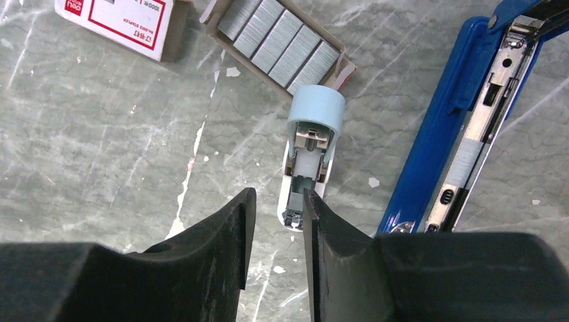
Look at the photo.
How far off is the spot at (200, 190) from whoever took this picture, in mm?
206
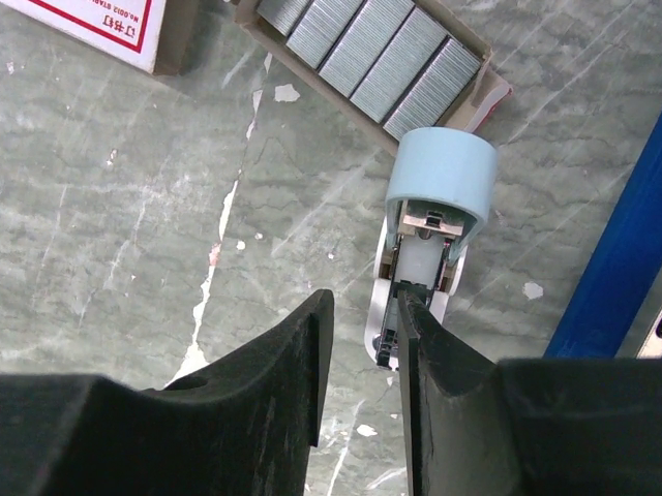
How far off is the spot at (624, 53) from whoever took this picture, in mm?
127
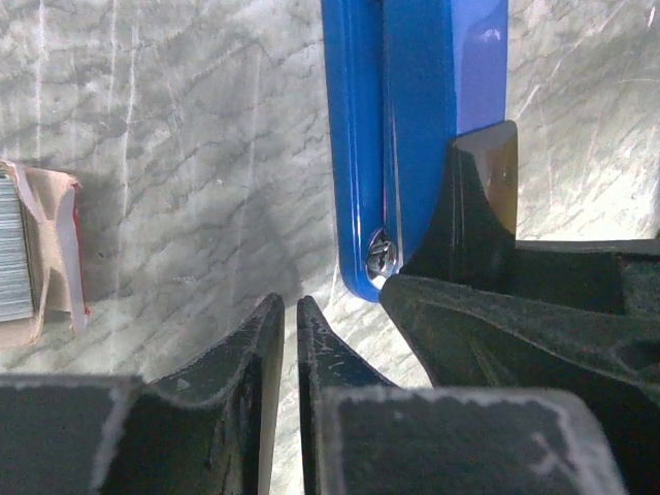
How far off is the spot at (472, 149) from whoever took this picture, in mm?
110
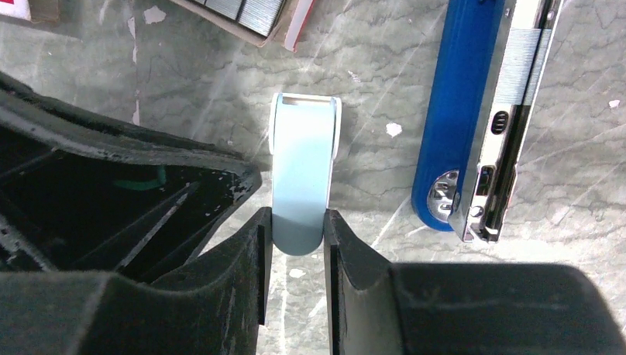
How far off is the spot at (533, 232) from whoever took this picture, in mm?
177
